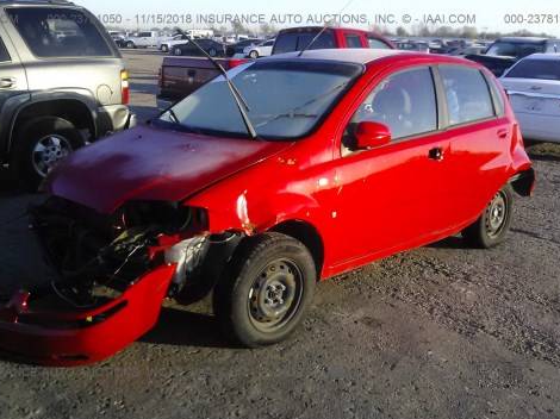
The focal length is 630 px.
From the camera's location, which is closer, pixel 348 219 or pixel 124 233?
pixel 124 233

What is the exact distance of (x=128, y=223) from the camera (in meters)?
3.61

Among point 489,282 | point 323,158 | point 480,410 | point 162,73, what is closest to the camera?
point 480,410

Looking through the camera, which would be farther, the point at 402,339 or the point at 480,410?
the point at 402,339

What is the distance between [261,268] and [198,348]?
2.07 ft

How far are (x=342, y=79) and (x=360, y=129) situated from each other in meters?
0.53

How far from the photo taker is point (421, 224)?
4811mm

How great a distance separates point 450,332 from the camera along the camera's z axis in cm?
418

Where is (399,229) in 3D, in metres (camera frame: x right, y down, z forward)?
(0.87, 0.14, 4.62)

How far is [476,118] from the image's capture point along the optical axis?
5269mm

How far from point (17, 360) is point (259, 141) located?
1.90 m

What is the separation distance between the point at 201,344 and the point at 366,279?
167 centimetres

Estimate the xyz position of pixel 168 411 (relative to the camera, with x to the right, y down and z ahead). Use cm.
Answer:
(-56, 101, 312)

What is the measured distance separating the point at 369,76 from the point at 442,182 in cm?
104

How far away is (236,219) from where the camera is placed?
3.49 meters

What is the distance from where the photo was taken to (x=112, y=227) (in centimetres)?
356

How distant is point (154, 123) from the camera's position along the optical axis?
15.7 ft

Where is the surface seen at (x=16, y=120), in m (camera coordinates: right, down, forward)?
(-2.70, -0.91, 6.44)

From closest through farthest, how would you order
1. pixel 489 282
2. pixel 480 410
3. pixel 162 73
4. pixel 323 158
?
pixel 480 410 → pixel 323 158 → pixel 489 282 → pixel 162 73

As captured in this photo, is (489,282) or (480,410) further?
(489,282)

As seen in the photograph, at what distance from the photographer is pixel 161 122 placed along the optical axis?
15.6 ft

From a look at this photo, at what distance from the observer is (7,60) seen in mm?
6419

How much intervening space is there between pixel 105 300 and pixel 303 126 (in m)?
1.64
